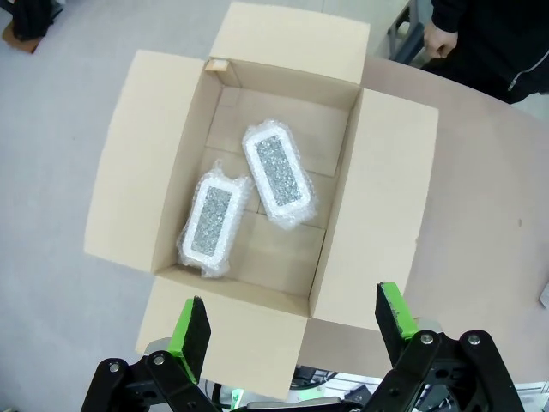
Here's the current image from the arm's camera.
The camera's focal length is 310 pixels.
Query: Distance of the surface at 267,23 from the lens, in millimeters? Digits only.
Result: 437
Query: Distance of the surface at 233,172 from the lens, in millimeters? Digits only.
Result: 544
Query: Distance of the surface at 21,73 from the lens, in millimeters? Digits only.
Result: 1612
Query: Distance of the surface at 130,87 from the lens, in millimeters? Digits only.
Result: 431
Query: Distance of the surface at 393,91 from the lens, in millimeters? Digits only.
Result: 521
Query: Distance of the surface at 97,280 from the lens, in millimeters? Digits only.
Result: 1511
